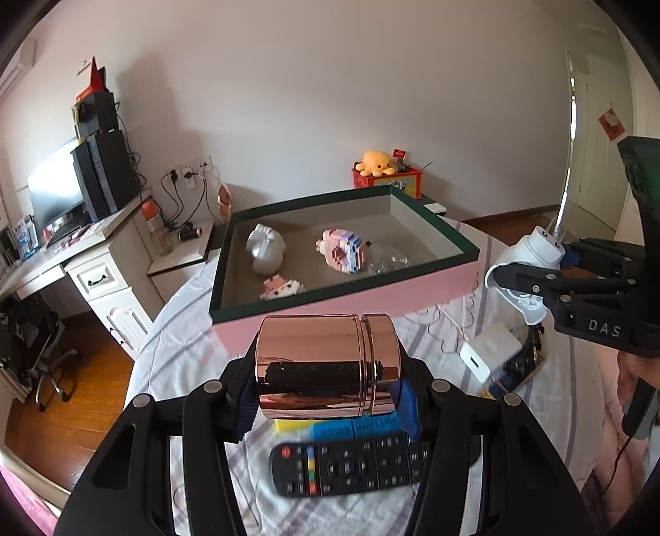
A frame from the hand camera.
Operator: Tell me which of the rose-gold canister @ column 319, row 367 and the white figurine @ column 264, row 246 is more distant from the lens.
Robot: the white figurine
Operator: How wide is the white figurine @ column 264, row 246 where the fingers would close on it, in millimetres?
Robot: 49 millimetres
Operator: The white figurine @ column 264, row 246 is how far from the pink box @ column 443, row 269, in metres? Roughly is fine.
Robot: 0.21 metres
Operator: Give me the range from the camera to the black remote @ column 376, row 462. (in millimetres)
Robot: 130 millimetres
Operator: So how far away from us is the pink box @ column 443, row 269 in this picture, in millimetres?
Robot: 233 millimetres
